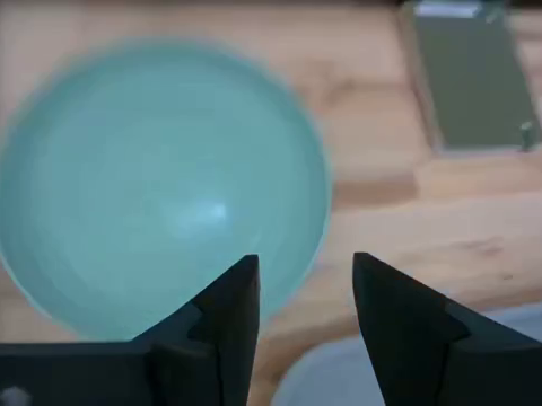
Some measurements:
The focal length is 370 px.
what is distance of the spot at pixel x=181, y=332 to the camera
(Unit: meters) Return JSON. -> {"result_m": 0.062}
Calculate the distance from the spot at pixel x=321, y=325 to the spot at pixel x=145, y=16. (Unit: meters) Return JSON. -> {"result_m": 0.323}
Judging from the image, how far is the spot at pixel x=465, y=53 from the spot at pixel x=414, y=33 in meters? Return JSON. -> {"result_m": 0.061}
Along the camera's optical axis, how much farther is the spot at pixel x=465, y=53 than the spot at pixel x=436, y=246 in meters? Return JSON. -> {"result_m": 0.054}
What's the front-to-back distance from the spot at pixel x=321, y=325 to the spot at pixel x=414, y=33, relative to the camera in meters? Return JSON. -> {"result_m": 0.086}
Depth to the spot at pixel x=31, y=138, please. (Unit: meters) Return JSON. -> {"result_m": 0.268}
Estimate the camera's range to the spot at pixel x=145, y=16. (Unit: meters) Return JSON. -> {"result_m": 0.345}
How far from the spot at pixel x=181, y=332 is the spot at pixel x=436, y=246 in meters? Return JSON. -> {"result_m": 0.326}
